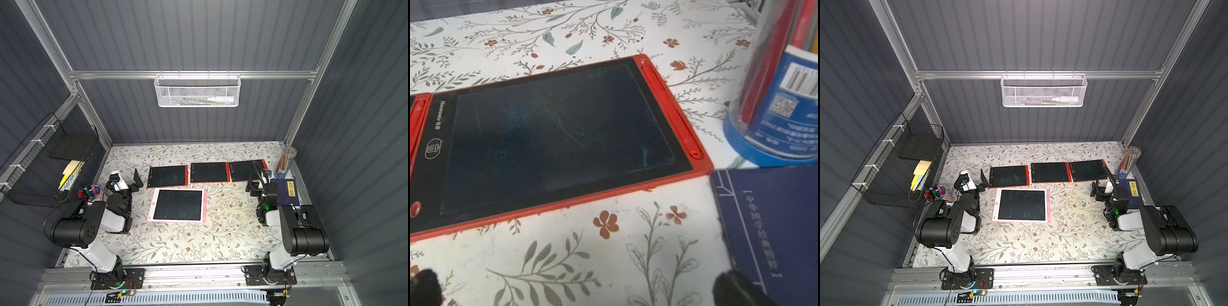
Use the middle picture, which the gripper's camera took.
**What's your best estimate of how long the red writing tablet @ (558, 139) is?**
~21.5cm

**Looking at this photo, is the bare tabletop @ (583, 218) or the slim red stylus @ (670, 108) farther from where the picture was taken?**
the slim red stylus

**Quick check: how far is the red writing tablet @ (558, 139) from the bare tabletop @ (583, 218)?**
~6.4cm

